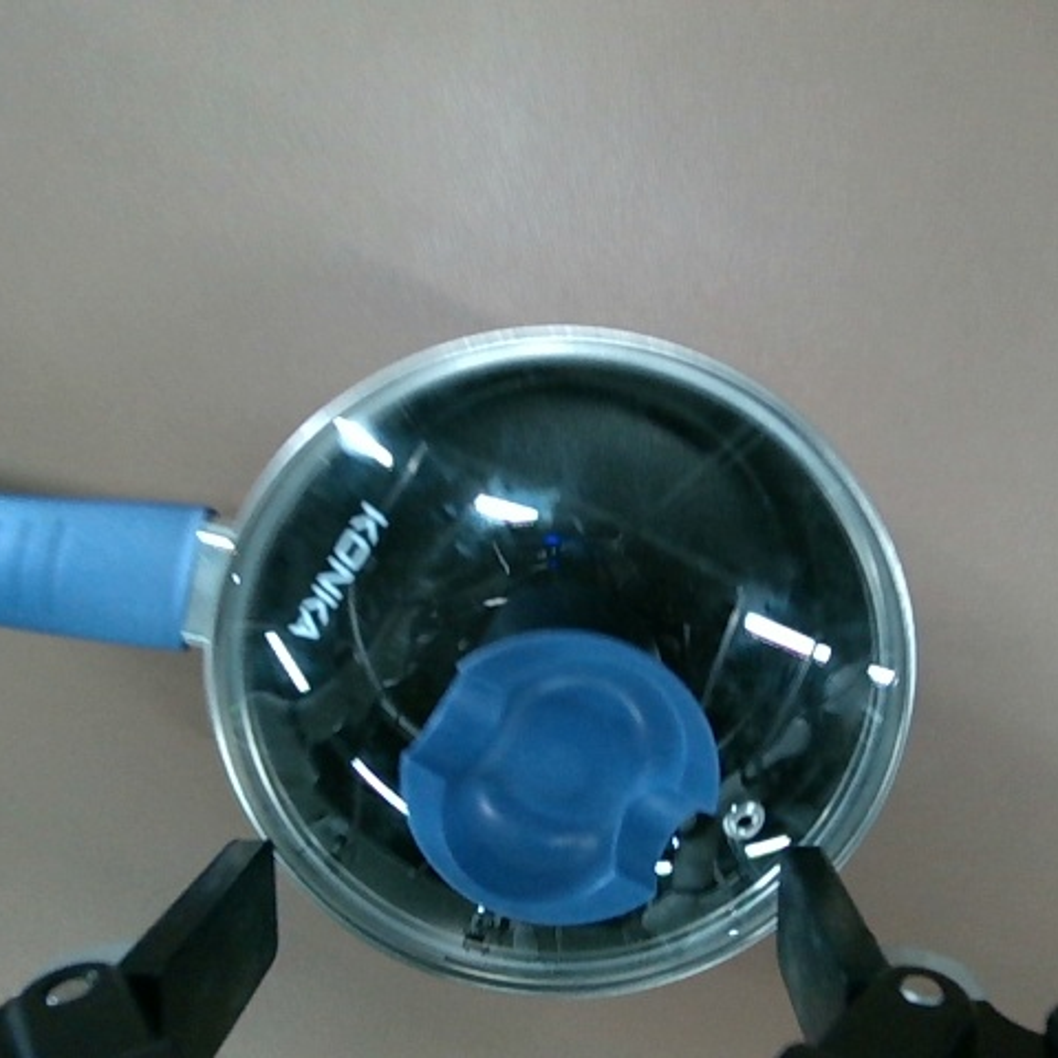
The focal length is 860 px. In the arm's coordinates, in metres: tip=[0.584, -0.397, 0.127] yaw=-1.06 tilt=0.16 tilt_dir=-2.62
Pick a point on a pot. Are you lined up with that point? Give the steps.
Pot: at (556, 662)
Going straight down, the gripper lands at: (530, 861)
Offset right in the image ≈ 0.006 m
Offset up in the image ≈ 0.038 m
Image right, in the arm's axes = (cos(yaw), sin(yaw)) = (cos(-1.06), sin(-1.06)) = (0.489, -0.872)
Image up, in the arm's axes = (-sin(yaw), cos(yaw)) = (0.872, 0.489)
Move = offset right · image right + offset up · image up = 0.006 · (0.489, -0.872) + 0.038 · (0.872, 0.489) = (0.036, 0.013) m
New position = tip + move = (0.584, -0.397) + (0.036, 0.013) = (0.620, -0.384) m
Length of the move = √(0.036² + 0.013²) = 0.038 m
Lined up (within 0.02 m)? 0.038 ≥ 0.02, so no
